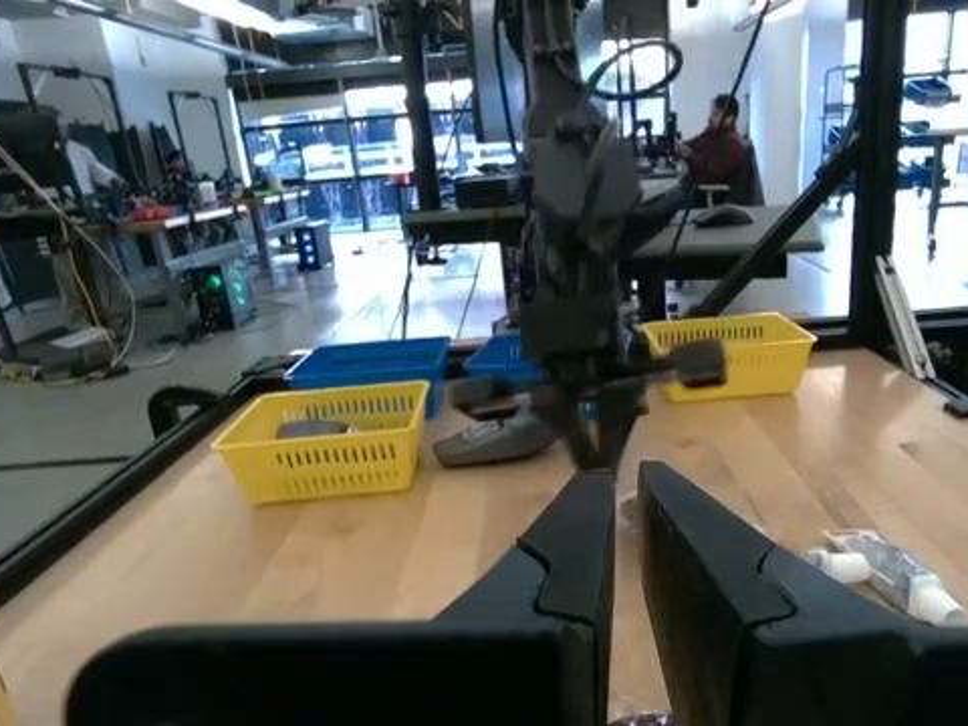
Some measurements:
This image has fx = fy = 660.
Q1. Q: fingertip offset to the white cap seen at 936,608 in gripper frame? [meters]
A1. 0.175 to the right, 0.162 down and 0.163 forward

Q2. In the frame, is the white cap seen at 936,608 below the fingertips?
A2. yes

